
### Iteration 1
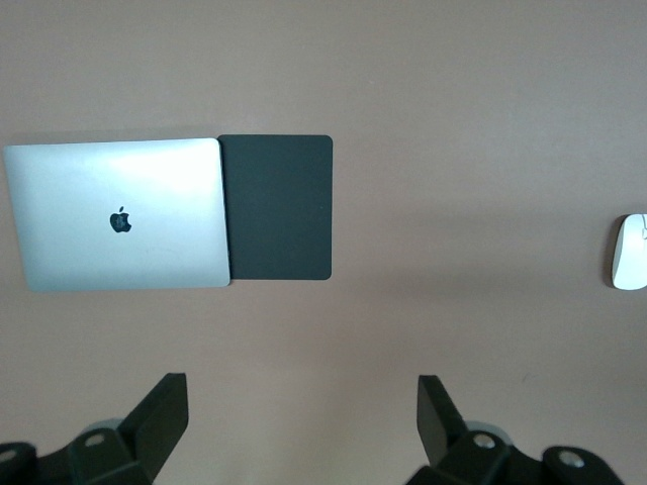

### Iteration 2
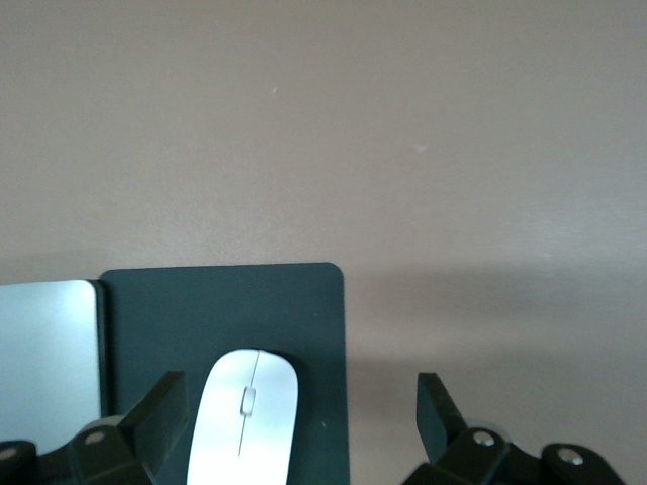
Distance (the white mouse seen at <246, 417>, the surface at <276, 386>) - 25 millimetres
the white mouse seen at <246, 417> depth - 229 millimetres
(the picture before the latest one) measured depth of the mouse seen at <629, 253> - 559 millimetres
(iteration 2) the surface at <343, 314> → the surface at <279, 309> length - 41 millimetres
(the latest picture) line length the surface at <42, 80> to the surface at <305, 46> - 183 millimetres
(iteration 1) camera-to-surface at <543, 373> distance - 614 millimetres
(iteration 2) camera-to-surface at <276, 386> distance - 231 millimetres
